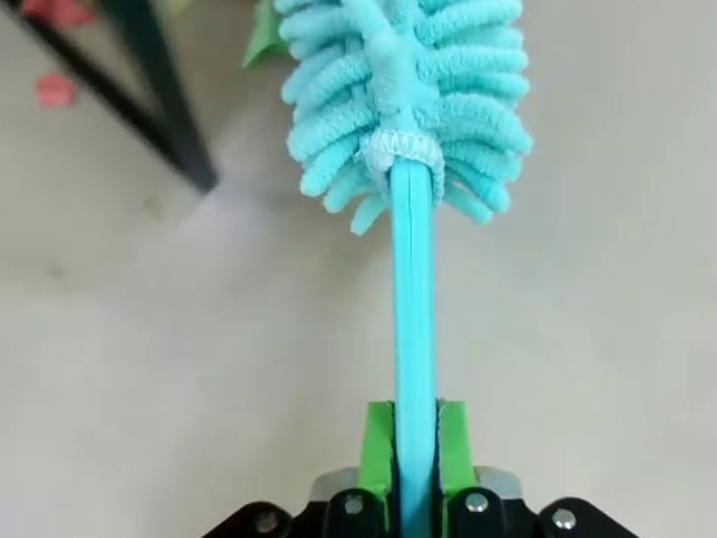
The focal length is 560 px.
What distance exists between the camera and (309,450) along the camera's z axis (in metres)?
0.260

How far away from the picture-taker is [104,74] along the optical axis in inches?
10.25

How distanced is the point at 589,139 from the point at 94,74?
0.893 feet

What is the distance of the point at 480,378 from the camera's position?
27.4cm

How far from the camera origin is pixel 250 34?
0.896ft

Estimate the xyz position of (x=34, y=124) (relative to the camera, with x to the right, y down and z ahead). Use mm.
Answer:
(-172, -76, 255)

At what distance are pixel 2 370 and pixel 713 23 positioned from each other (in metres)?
0.494

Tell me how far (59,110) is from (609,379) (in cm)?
33.0

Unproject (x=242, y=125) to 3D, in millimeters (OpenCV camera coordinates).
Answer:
(-58, -71, 269)

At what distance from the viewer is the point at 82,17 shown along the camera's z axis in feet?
0.860

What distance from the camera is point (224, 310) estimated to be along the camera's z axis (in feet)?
0.855

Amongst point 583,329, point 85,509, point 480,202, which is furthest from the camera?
point 583,329

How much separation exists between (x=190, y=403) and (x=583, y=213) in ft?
0.744

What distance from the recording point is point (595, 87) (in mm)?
297

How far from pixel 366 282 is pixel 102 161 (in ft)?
0.480

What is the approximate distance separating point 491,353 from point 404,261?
6.52 inches

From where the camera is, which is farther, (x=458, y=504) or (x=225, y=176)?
(x=225, y=176)

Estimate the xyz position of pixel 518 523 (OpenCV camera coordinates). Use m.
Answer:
(0.030, 0.049, 0.098)

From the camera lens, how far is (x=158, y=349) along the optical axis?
255 millimetres

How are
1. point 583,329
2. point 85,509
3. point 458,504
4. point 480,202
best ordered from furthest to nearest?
point 583,329
point 85,509
point 480,202
point 458,504

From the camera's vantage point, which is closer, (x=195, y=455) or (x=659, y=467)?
(x=195, y=455)

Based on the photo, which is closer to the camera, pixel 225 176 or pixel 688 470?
pixel 225 176

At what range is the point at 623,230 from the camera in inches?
11.48
